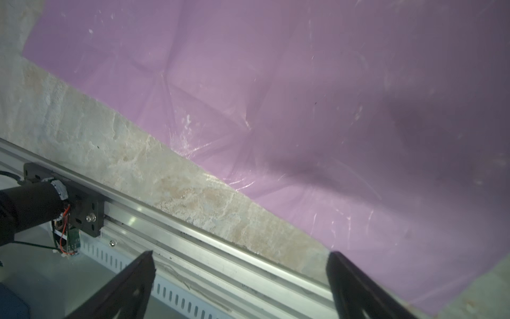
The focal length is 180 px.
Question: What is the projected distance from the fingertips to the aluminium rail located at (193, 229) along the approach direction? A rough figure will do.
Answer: 11 cm

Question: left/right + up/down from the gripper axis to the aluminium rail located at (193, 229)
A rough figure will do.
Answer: left by 6 cm / down by 9 cm

